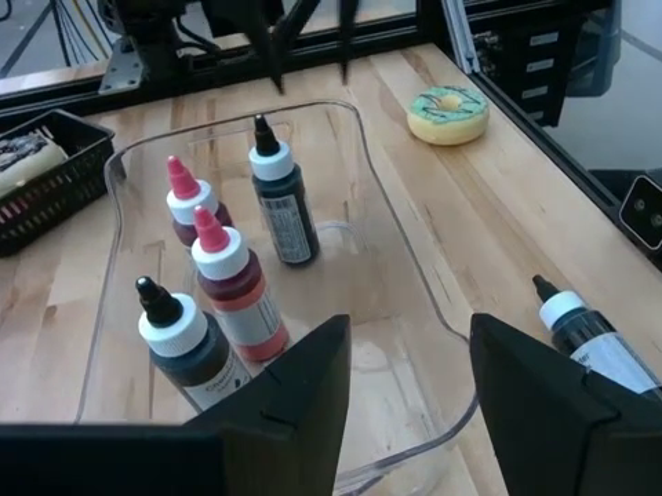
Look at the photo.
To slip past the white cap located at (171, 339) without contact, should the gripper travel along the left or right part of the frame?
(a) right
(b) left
(a)
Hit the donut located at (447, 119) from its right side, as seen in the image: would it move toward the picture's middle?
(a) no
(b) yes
(b)
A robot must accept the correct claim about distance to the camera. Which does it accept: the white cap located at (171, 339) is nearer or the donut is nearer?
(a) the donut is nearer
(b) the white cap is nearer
(b)
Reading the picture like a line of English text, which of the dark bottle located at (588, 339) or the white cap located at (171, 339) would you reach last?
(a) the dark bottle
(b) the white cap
(a)
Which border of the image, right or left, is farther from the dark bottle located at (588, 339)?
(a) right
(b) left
(b)
